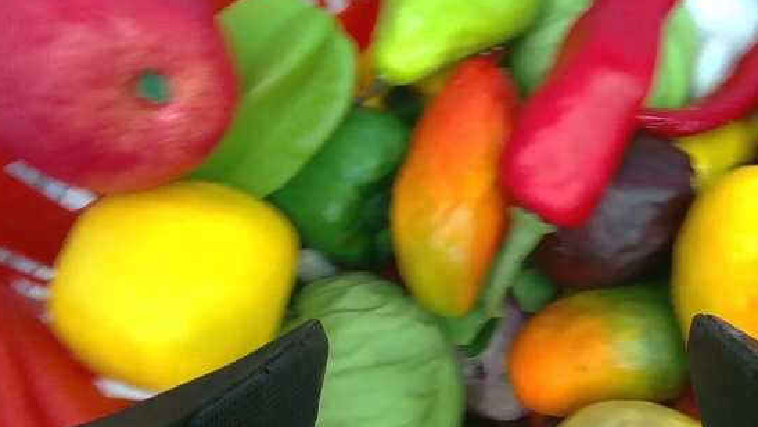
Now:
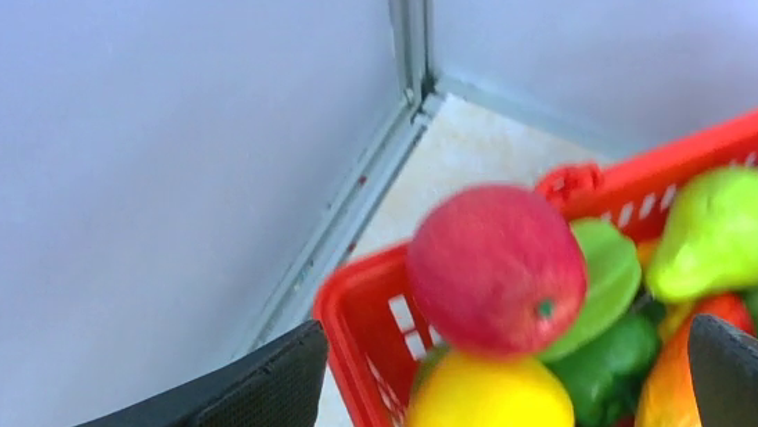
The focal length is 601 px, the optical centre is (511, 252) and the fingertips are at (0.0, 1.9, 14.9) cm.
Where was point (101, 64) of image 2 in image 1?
out of view
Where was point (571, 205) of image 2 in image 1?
out of view
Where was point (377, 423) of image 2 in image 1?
out of view
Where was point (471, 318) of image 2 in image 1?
[29, 122]
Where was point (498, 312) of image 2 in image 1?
[68, 105]
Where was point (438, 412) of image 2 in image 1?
[73, 276]
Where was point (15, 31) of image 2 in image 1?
out of view
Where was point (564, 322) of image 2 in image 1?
[202, 106]
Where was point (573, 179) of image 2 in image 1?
out of view
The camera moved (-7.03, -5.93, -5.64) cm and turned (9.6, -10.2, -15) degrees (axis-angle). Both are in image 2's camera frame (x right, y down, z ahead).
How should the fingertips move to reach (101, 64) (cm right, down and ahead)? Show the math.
In image 1: out of view, so can't triangulate
Depth: about 26.9 cm
Right of the camera: about -18.6 cm
Down from the camera: about -8.5 cm
Offset = (right, down, depth) - fingertips = (-18.6, -8.5, 26.9) - (0.0, 1.9, 14.9) = (-18.6, -10.4, 12.0) cm
Between the fingers? no
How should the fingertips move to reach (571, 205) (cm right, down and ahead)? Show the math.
In image 1: out of view, so can't triangulate
Depth: about 31.3 cm
Right of the camera = (x - centre x) * depth / focal length = (571 - 511) * 31.3 / 601 = 3.1 cm
Down from the camera = (y - centre y) * depth / focal length = (205 - 252) * 31.3 / 601 = -2.4 cm
Offset = (right, down, depth) - fingertips = (3.1, -2.4, 31.3) - (0.0, 1.9, 14.9) = (3.1, -4.3, 16.4) cm
Between the fingers? no
